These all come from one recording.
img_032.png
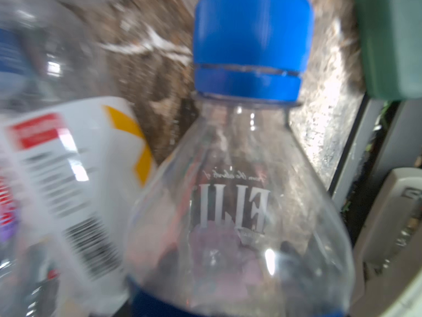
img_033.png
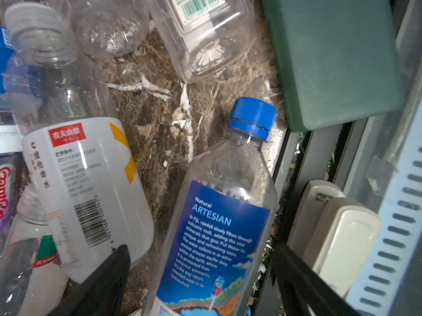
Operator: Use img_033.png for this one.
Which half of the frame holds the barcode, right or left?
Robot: left
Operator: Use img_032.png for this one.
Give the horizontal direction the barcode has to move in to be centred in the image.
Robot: right
